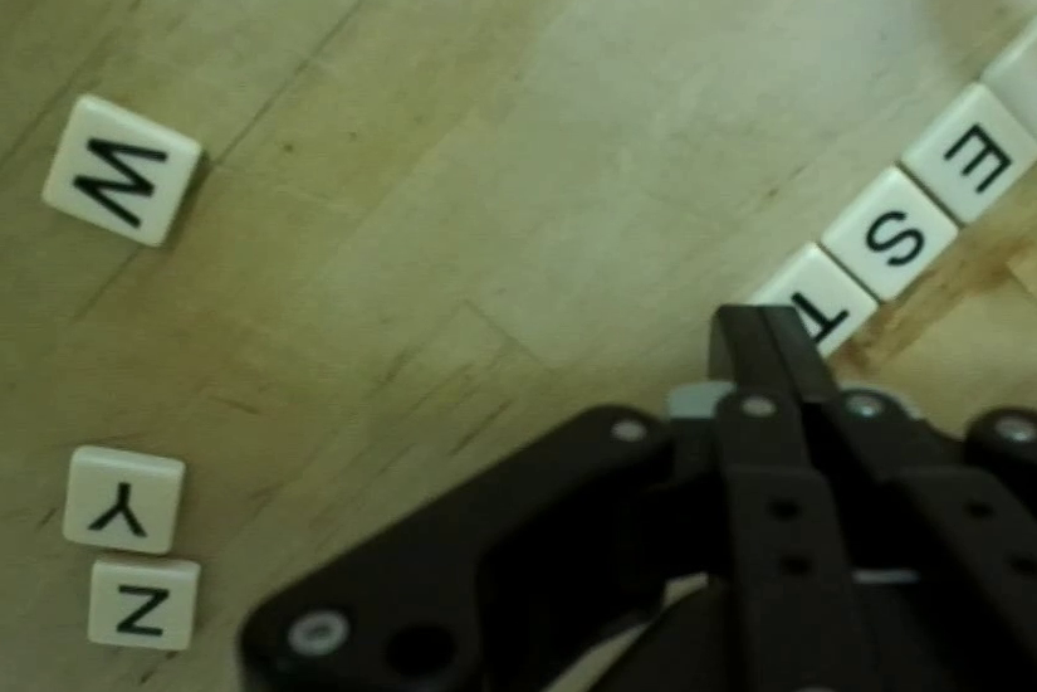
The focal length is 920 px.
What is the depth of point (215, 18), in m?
0.142
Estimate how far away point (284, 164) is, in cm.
15.2
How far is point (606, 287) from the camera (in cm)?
16.8
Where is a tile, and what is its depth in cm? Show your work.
Position in the image: (123, 160)
Edge pixels: (99, 226), (142, 117)
Apparent span = sqrt((142 - 99)**2 + (226 - 117)**2) = 117 px
Real span ~ 1.9 cm
Distance = focal length * real span / apparent span = 920 * 1.9 / 117 = 14.9 cm
